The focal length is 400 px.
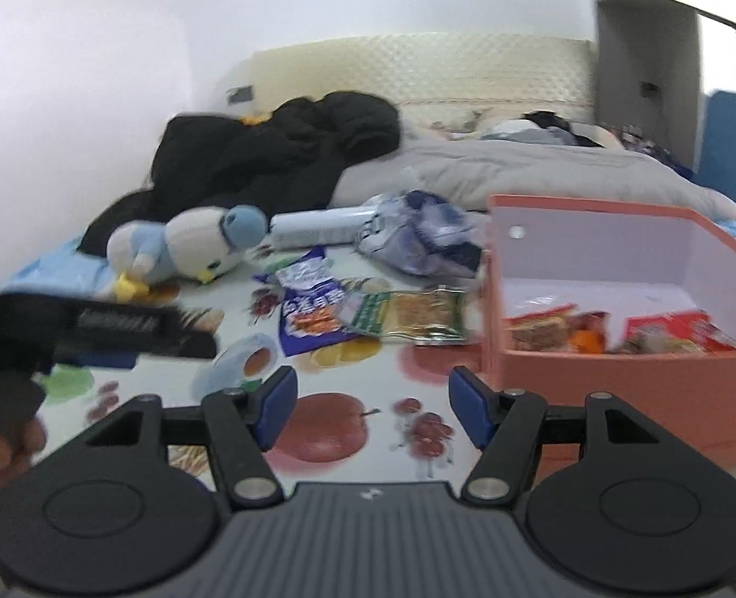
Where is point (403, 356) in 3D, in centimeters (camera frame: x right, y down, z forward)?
(3.5, 5.8, 39.7)

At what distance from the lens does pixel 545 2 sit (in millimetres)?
1451

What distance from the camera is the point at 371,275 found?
0.550 m

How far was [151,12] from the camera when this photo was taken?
4.711 feet

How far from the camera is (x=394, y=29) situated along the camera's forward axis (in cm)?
167.8

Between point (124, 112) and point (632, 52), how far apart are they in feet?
8.429

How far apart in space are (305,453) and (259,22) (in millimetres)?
2250

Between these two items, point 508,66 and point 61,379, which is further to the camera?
point 508,66

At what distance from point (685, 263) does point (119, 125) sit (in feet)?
6.736

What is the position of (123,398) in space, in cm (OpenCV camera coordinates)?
(-25.1, 10.5, 34.5)

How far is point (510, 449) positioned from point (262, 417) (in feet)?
0.185

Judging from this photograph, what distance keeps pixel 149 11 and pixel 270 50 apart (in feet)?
2.406

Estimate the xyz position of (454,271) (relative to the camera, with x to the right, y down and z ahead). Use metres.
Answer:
(0.107, -0.034, 0.484)

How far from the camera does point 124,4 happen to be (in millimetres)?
1236

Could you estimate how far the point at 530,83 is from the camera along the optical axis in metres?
1.628

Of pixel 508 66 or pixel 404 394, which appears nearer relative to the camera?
pixel 404 394

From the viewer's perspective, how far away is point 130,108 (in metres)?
1.509

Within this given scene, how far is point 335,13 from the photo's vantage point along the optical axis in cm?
167.3

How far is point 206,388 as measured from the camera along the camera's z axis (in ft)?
1.194

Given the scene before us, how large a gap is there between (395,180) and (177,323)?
601 mm

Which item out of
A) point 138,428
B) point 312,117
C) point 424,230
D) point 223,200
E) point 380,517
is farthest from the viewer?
point 312,117

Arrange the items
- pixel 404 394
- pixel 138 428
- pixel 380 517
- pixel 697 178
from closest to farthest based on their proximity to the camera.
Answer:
pixel 380 517
pixel 138 428
pixel 404 394
pixel 697 178

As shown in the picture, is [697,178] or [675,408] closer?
[675,408]
